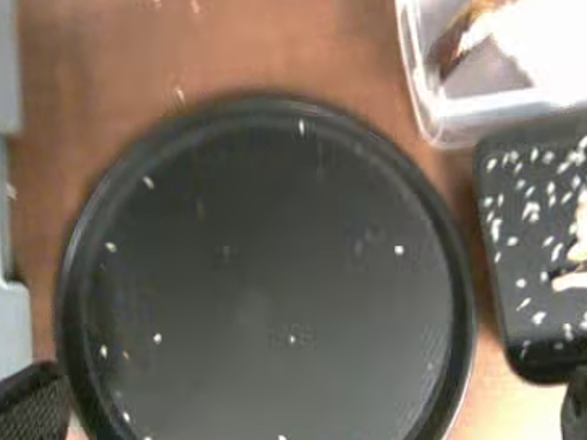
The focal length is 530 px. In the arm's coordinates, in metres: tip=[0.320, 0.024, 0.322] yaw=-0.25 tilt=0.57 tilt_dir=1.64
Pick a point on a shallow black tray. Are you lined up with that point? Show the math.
Shallow black tray: pixel (570, 340)
Where the gripper would land: (396, 289)
Gap right in the image ~ 0.130 m
Gap up in the image ~ -0.036 m
Image right, in the arm's axes = (cos(yaw), sin(yaw)) = (cos(-0.25), sin(-0.25)) = (0.969, -0.247)
Image up, in the arm's axes = (-sin(yaw), cos(yaw)) = (0.247, 0.969)
Move = gap right * image right + gap up * image up = 0.130 * (0.969, -0.247) + (-0.036) * (0.247, 0.969) = (0.117, -0.067) m
Target = tip + move = (0.320, 0.024) + (0.117, -0.067) = (0.437, -0.043) m
Distance to move = sqrt(0.117**2 + (-0.067)**2) = 0.135 m
Lined up (within 0.02 m)? 0.135 >= 0.02, so no
